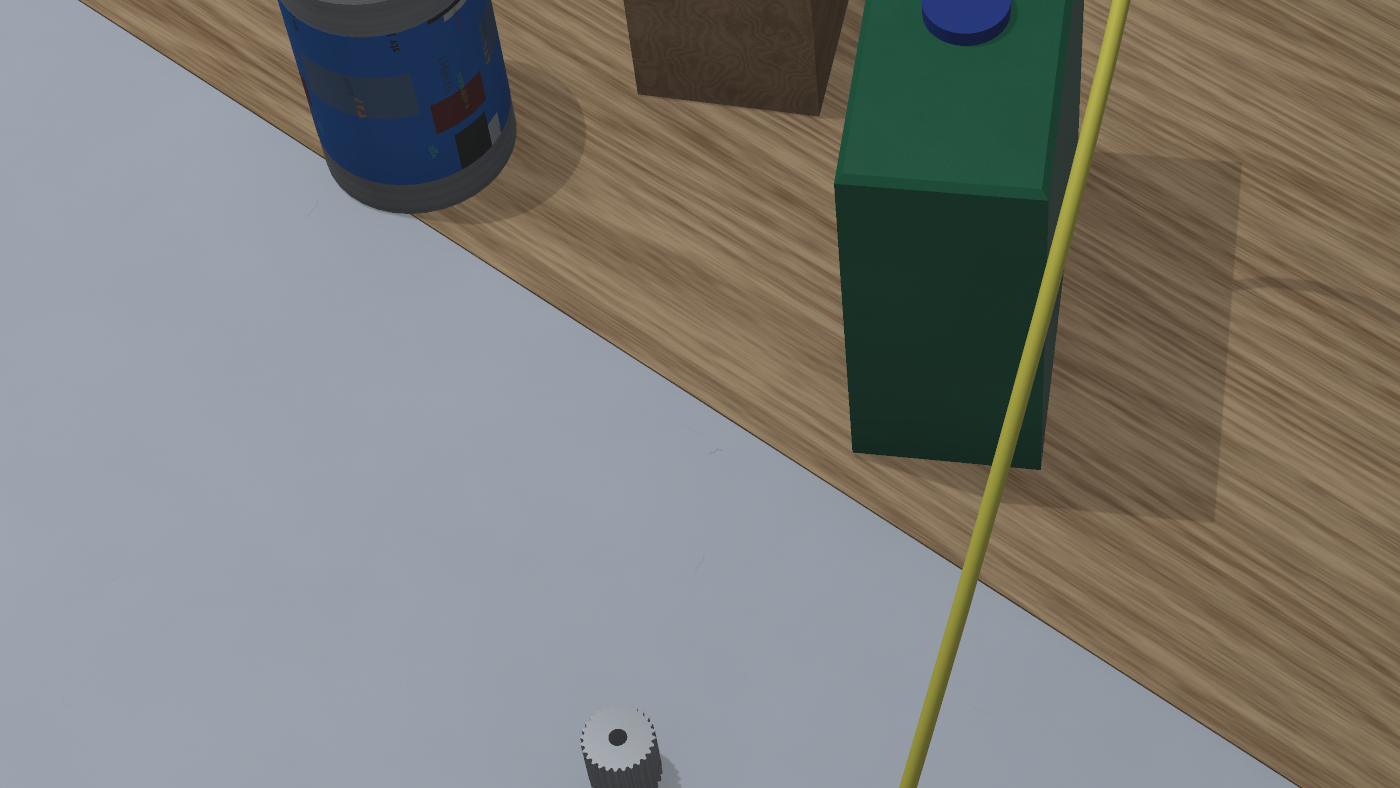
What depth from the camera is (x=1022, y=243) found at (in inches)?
30.27

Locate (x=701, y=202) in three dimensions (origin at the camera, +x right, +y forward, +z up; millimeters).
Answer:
(0, 926, 60)

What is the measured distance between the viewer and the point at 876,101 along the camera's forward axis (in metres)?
0.772

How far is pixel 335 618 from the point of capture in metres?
0.854

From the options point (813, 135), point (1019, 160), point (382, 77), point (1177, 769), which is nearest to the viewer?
point (1019, 160)

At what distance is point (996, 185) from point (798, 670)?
0.160m

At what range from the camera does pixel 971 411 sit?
33.03 inches

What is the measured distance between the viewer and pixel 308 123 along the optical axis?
957mm

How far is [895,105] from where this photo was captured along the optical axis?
771 mm

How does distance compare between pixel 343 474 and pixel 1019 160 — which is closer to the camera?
pixel 1019 160

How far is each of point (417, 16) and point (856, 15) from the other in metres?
0.170

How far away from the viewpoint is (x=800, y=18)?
90.2cm

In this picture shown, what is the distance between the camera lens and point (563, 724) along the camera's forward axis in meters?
0.829

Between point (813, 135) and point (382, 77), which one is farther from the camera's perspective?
point (813, 135)

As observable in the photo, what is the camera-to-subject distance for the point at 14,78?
3.212ft

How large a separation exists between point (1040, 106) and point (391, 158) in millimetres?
232

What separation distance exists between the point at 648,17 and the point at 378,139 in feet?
0.304

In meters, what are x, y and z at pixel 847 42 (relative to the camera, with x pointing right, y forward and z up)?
(0.048, 0.957, 0.114)

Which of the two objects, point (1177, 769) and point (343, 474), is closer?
point (1177, 769)

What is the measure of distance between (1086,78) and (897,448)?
0.156 m

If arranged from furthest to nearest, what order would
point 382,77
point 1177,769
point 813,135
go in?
point 813,135
point 382,77
point 1177,769

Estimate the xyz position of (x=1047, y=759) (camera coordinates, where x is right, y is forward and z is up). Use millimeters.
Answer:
(96, 811, -100)

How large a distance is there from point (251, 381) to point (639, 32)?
0.163 m
